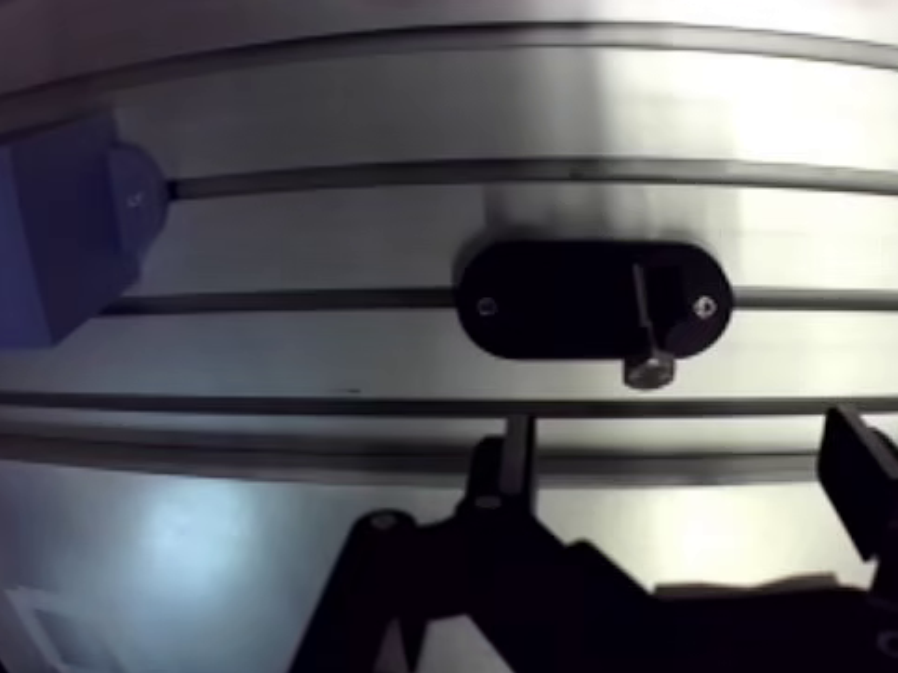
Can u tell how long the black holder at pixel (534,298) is It comes to about 10.3 cm.
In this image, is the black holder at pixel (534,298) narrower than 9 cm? Yes.
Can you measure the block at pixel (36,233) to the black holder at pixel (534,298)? About 18.5 cm apart.
